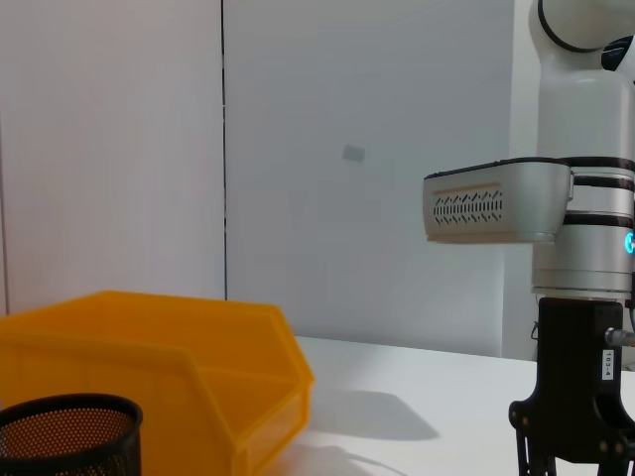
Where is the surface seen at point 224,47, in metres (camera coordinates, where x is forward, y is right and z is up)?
(0.878, -0.124, 0.280)

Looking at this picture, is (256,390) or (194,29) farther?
(194,29)

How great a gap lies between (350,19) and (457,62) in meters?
0.156

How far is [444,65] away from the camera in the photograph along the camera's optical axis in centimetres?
78.7

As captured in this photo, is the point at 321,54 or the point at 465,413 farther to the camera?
the point at 321,54

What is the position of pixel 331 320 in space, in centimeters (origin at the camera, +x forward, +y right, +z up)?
(87.2, 3.0, -11.6)

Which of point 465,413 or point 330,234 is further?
point 330,234

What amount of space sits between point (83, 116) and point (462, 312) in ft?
1.725

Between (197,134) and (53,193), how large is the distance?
0.278m

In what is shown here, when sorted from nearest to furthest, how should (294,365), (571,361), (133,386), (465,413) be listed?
(571,361), (133,386), (294,365), (465,413)

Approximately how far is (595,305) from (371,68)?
1.782ft

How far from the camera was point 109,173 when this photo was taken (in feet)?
2.151

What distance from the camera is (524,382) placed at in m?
0.683

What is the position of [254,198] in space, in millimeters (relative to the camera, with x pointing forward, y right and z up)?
(889, -83, 62)

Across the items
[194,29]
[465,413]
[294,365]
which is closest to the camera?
[294,365]

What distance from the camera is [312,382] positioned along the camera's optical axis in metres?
0.500

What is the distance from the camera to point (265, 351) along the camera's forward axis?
0.511 m

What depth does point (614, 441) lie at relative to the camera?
0.338 meters

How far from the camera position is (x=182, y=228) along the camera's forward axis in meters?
0.795

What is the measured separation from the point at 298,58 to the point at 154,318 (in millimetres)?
459

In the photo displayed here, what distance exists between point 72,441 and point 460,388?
43.3 cm

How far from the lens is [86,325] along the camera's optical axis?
0.542 m

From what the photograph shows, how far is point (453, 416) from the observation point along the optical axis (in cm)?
58.5
